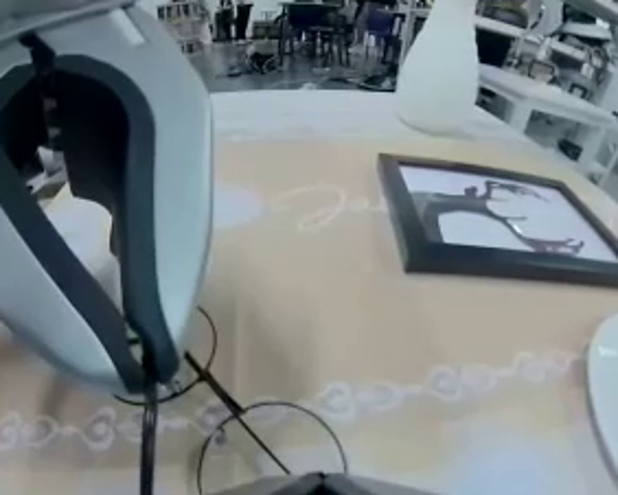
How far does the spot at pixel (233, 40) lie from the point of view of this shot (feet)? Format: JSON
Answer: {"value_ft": 12.7}
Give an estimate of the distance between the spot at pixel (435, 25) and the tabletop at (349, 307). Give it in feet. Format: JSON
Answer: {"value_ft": 1.3}
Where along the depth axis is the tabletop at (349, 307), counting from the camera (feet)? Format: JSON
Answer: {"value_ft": 0.6}
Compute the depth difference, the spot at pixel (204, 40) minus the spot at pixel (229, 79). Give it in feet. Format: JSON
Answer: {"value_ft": 2.8}
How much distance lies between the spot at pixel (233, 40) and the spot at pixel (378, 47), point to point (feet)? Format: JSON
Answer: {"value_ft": 5.9}
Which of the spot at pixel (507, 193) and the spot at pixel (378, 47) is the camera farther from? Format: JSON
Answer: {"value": "spot at pixel (378, 47)"}
